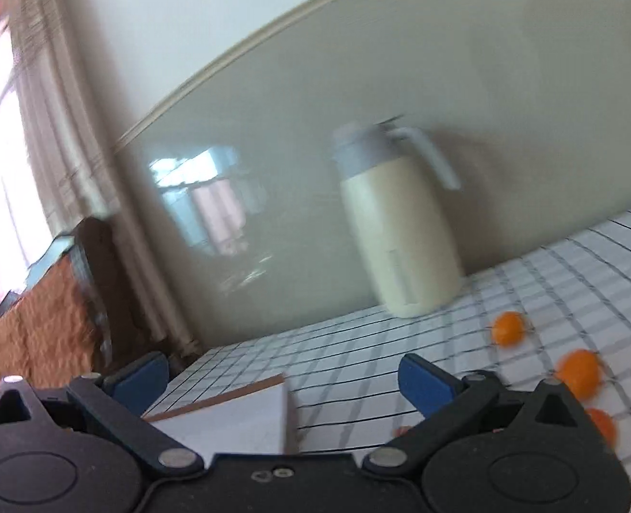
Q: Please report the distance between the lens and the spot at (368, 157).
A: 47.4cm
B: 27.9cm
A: A
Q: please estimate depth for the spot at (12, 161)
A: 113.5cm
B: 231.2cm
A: A
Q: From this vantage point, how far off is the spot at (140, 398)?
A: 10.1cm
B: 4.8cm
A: A
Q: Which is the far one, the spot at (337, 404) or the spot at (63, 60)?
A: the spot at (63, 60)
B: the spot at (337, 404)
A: A
